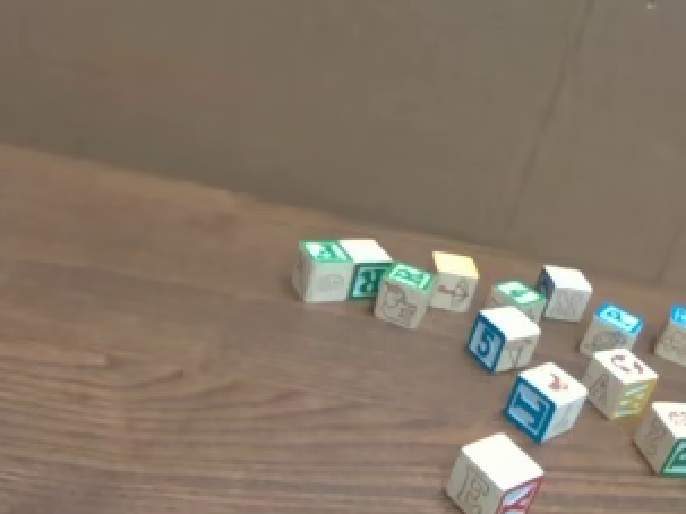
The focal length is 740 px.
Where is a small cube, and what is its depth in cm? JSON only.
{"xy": [494, 485], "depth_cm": 33.5}
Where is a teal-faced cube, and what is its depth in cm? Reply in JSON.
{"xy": [322, 272], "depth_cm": 48.1}
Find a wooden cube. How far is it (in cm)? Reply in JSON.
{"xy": [549, 395], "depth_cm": 40.8}
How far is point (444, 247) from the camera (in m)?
0.63
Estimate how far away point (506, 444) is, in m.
0.36
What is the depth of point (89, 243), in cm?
48.7
